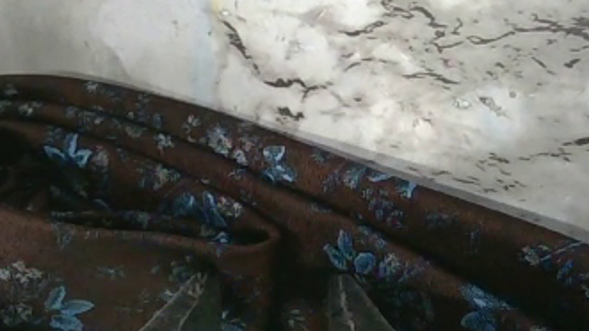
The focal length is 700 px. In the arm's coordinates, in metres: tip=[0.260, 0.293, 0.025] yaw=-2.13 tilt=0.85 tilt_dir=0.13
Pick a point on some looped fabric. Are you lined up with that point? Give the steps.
Looped fabric: pixel (11, 266)
Where the gripper would land, going straight down: (280, 292)
Offset right in the image ≈ -0.043 m
Offset up in the image ≈ 0.007 m
Image right, in the arm's axes = (cos(yaw), sin(yaw)) = (cos(-2.13), sin(-2.13)) = (-0.531, -0.848)
Image up, in the arm's axes = (-sin(yaw), cos(yaw)) = (0.848, -0.531)
Move = offset right * image right + offset up * image up = -0.043 * (-0.531, -0.848) + 0.007 * (0.848, -0.531) = (0.029, 0.033) m
Goal = tip + move = (0.260, 0.293) + (0.029, 0.033) = (0.289, 0.326) m
Distance to move = sqrt(0.029^2 + 0.033^2) = 0.044 m
Lined up (within 0.02 m)? 0.044 >= 0.02, so no
